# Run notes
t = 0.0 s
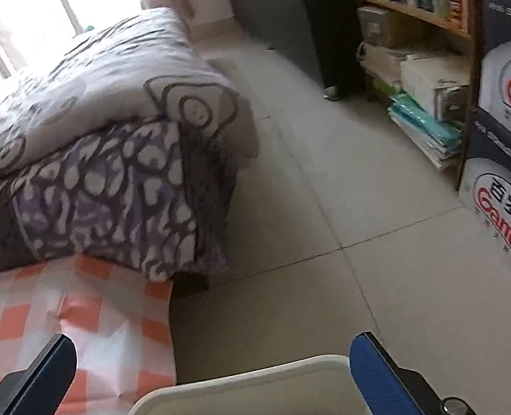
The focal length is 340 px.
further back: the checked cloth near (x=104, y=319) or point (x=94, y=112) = point (x=94, y=112)
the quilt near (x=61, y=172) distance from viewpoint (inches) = 16.7
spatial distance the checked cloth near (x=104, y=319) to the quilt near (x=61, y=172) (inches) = 8.7
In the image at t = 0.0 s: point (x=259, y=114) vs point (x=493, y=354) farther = point (x=259, y=114)
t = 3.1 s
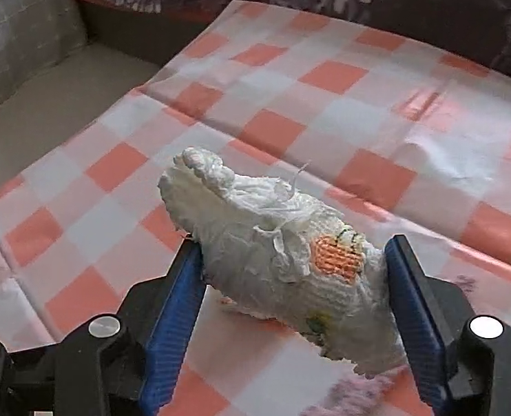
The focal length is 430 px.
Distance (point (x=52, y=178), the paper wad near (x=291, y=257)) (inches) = 15.5
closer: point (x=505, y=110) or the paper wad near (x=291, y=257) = paper wad near (x=291, y=257)
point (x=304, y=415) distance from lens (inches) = 8.6
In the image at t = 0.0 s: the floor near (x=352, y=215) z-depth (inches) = 28.2
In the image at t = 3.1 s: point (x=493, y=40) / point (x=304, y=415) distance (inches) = 16.6
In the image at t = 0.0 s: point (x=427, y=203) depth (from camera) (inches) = 27.3
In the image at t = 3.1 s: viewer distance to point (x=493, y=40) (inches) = 15.5
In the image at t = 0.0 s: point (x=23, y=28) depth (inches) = 70.6
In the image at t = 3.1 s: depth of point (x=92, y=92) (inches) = 43.0
